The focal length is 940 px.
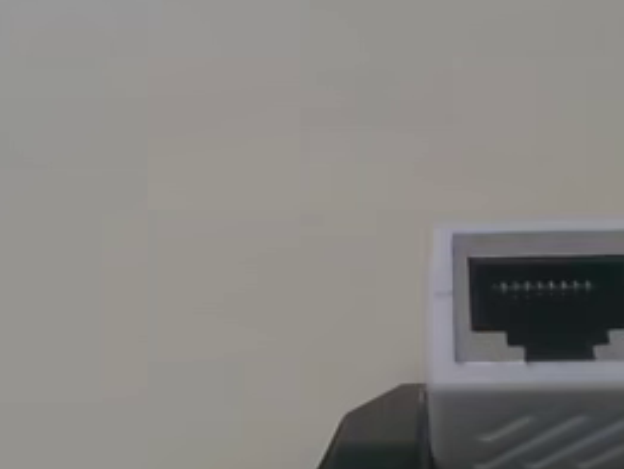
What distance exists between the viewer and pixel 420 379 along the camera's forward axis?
10.1 centimetres

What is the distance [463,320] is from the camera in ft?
0.246

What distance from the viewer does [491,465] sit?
0.076 meters

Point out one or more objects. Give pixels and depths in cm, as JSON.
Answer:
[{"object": "white coupler", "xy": [558, 384], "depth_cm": 6.9}]

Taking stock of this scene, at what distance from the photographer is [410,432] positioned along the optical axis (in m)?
0.078

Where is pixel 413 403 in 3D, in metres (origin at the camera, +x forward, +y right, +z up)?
(0.084, 0.009, -0.015)

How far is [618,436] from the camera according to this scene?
0.072m

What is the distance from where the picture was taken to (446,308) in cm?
7.6

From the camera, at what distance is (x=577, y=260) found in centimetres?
7.7

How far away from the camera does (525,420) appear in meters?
0.072
